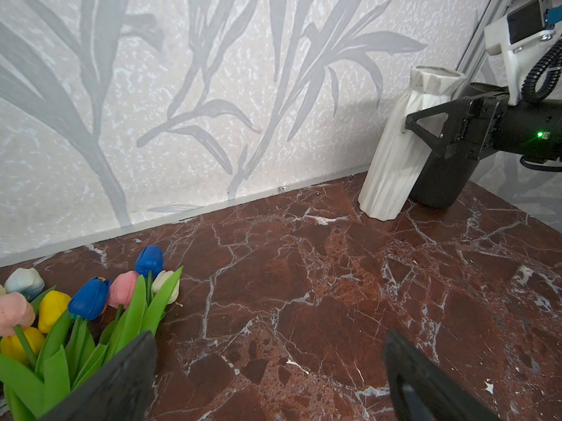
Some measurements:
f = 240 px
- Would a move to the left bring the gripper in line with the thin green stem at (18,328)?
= Yes
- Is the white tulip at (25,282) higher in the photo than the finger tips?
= Yes
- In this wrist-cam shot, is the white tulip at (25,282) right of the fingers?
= No
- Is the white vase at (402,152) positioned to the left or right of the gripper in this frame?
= right
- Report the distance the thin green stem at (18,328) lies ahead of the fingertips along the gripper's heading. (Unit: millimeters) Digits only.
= 109
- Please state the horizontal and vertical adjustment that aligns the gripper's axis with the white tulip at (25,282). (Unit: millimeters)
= 308 left / 125 down
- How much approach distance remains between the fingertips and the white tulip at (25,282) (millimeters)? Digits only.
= 172
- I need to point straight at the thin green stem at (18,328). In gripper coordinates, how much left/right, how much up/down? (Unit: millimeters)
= 258 left / 125 down
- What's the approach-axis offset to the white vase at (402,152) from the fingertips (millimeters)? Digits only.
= 319
